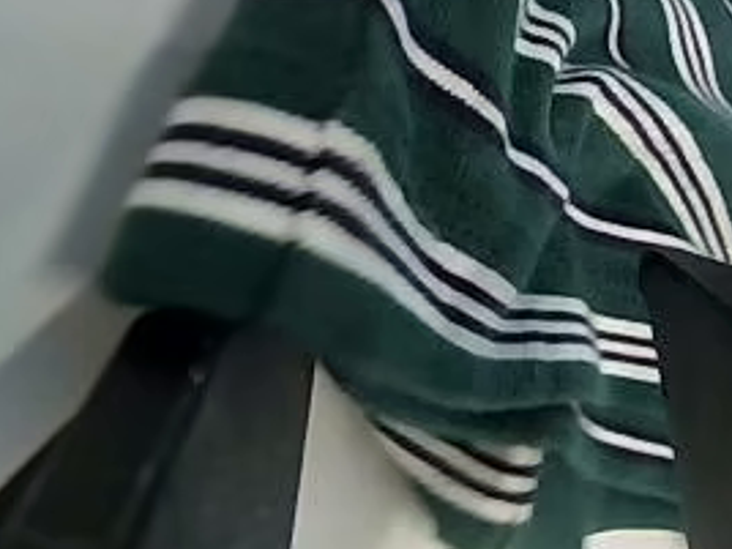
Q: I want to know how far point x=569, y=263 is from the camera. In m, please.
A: Point x=569, y=263 sits about 0.118 meters away.
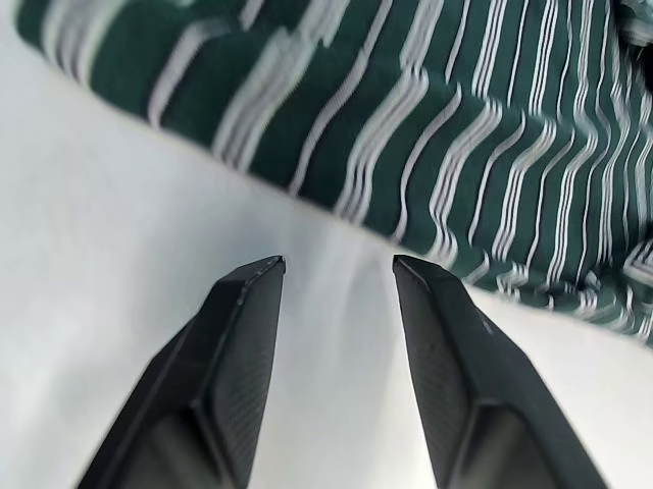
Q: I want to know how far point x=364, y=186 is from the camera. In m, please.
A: Point x=364, y=186 sits about 0.107 meters away.
